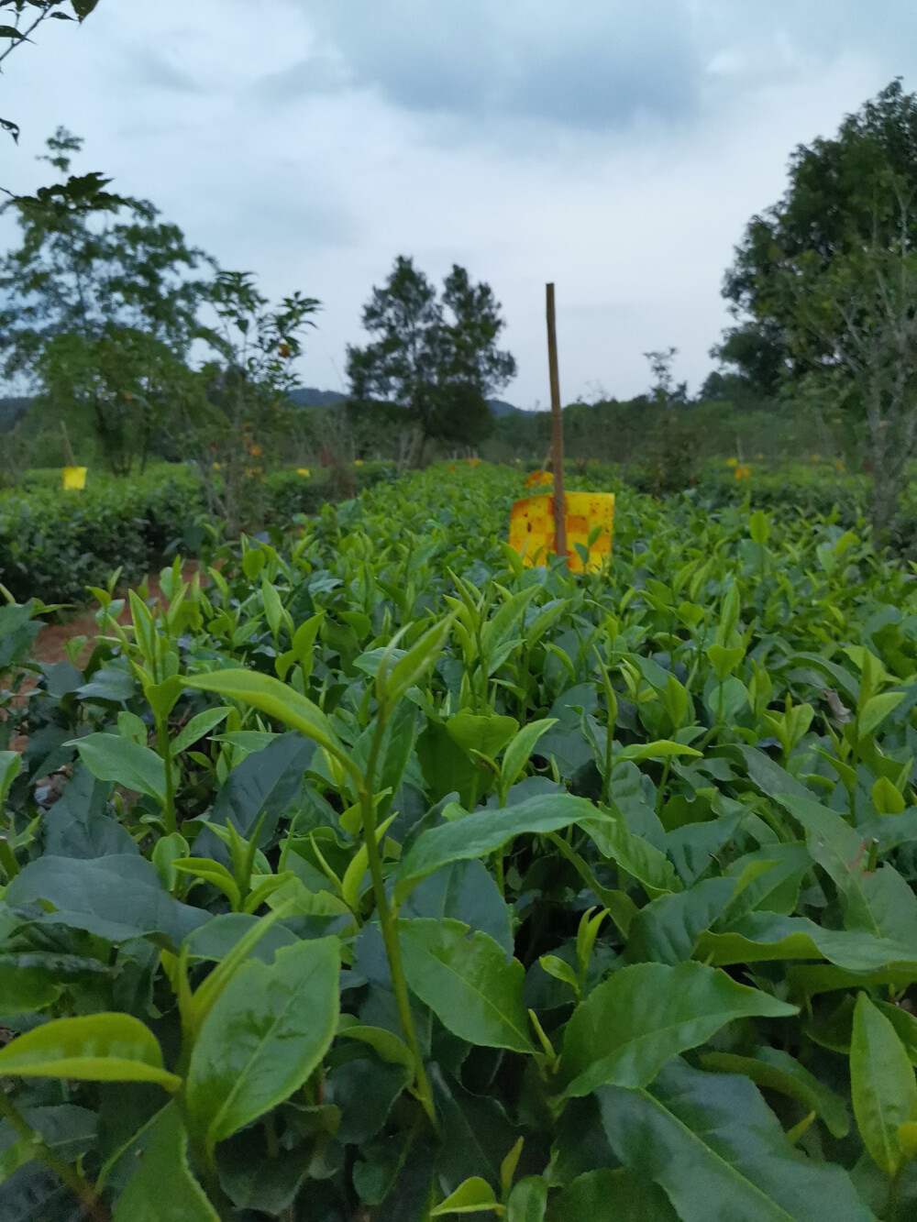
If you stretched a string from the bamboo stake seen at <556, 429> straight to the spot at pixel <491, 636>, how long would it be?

About 120.9cm

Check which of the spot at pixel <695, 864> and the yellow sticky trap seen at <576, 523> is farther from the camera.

The yellow sticky trap seen at <576, 523>

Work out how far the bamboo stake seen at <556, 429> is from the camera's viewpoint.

About 224.9cm

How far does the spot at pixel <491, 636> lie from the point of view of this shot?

About 115.0cm

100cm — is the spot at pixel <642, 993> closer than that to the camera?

Yep

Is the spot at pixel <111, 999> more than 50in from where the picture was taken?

Nope

